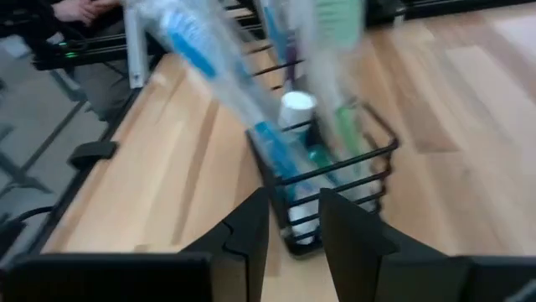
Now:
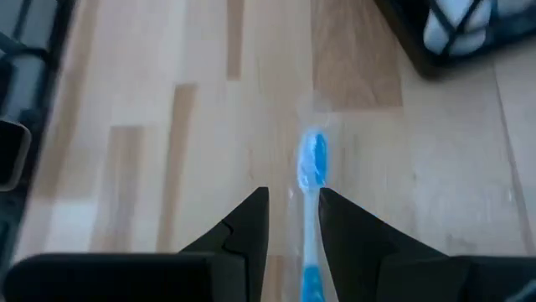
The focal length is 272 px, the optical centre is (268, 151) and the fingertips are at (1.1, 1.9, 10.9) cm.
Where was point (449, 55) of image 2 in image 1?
[297, 244]
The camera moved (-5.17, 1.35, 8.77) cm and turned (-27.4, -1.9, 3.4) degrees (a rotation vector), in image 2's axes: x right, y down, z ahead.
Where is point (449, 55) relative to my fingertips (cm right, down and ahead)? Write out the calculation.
In image 1: (297, 244)
Lens distortion: small
With the camera's turn undone = (297, 244) rotated by (27.4, 1.9, -3.4) degrees = (306, 108)
Shift in x = 306 − 449 = -143 px
Pixels from centre = 306 − 268 = 38 px
Depth = (focal length × move right − pixels from centre × move ahead) / shift = (272 × (-5.17) − 38 × 8.77) / (-143) = (-1406.24 − 333.26) / (-143) = -1739.5 / (-143) = 12.2 cm
Right of the camera = (x − centre x) × depth / focal length = (449 − 268) × 12.2 / 272 = 8.1 cm
Down from the camera = (y − centre y) × depth / focal length = (55 − 151) × 12.2 / 272 = -4.3 cm
From the fingertips = (right, down, depth) − fingertips = (8.1, -4.3, 12.2) − (1.1, 1.9, 10.9) = (7.0, -6.2, 1.3) cm
If I closed now, would that point be between the fingertips? no
